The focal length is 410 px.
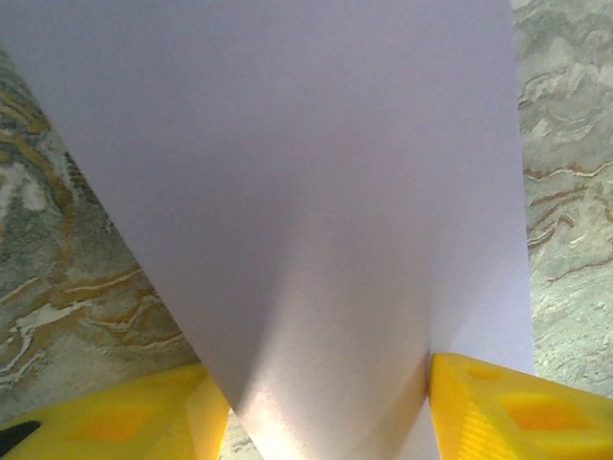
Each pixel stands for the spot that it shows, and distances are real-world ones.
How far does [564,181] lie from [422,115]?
59 mm

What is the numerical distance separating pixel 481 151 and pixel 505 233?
0.026 metres

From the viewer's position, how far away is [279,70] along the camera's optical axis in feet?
0.222

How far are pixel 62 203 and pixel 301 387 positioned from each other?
5.8cm

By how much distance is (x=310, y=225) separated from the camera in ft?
0.260

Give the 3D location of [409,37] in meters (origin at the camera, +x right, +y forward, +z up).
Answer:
(0.019, 0.075, 0.036)

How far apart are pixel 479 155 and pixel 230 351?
69 mm

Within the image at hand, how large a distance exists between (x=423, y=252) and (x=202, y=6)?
66 millimetres

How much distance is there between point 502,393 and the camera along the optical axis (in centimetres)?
7.0

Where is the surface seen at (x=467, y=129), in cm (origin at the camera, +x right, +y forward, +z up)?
(3.6, 8.9, 2.2)

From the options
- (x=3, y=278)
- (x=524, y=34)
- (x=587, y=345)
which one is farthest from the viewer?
(x=587, y=345)

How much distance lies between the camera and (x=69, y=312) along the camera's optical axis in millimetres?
75

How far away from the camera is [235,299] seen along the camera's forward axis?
0.077 metres

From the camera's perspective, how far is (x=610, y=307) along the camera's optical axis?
149 mm

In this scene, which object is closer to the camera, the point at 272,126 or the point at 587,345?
the point at 272,126

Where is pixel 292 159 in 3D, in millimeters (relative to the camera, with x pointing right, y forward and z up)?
(-2, 74, 13)

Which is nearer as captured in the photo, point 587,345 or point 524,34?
point 524,34

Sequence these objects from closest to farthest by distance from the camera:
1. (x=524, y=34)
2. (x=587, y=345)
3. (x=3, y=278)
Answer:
1. (x=3, y=278)
2. (x=524, y=34)
3. (x=587, y=345)

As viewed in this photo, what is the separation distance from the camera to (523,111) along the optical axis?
0.098 metres

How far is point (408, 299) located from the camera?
9.5 cm

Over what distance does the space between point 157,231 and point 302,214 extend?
0.084ft

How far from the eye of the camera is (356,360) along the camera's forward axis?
9.2cm

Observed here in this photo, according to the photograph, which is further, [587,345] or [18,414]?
[587,345]
